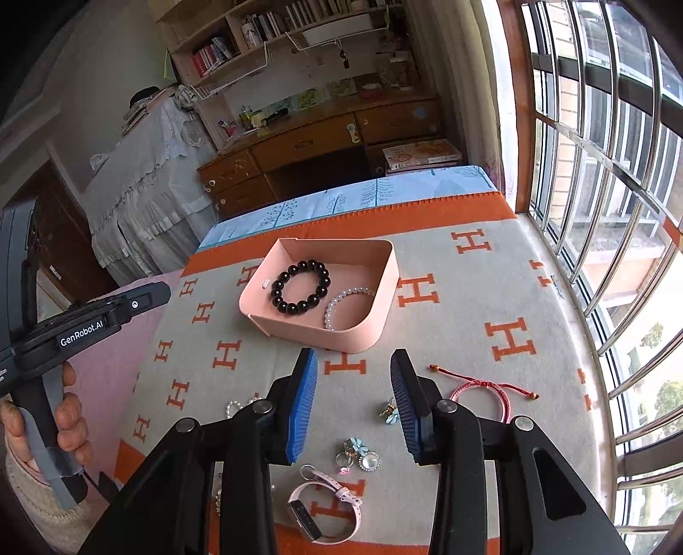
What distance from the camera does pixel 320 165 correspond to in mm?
1147

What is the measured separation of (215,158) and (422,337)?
1305 millimetres

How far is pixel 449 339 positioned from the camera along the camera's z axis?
251mm

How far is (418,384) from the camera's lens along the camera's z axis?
0.089 m

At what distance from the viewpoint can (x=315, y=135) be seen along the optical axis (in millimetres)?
943

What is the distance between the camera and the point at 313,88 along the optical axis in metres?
1.159

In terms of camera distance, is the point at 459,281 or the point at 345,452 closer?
the point at 345,452

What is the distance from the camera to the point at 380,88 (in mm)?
998

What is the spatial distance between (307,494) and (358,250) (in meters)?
0.281

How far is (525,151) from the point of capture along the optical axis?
2.048 feet

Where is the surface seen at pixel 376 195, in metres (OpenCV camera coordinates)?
(0.042, -0.182, 0.463)

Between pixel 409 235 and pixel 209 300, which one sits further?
pixel 209 300

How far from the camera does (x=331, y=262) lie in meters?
0.367

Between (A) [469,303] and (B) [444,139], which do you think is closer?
(A) [469,303]

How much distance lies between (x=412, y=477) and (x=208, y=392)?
26.8cm

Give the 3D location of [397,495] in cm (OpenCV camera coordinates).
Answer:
(3.7, 17.0, 17.2)

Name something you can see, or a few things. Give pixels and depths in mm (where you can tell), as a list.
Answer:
- white pearl bracelet (341, 296)
- pink watch (341, 490): 171 mm
- red cord bracelet (482, 383)
- black bead bracelet (298, 305)
- pink open box (386, 294): 280 mm

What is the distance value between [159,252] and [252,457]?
1812 millimetres
